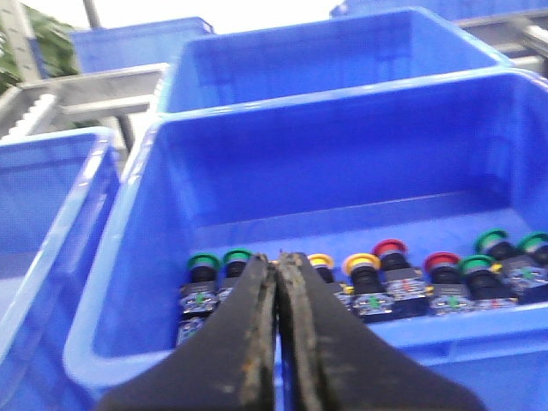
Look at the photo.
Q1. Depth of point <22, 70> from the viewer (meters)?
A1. 1.142 meters from the camera.

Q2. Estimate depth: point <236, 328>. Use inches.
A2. It's about 3.0 inches away.

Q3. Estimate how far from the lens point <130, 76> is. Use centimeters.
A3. It's about 105.1 centimeters away.

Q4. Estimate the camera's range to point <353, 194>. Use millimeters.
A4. The camera is 557 millimeters from point <353, 194>.

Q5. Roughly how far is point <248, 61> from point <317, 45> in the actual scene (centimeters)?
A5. It comes to 12.1 centimeters.

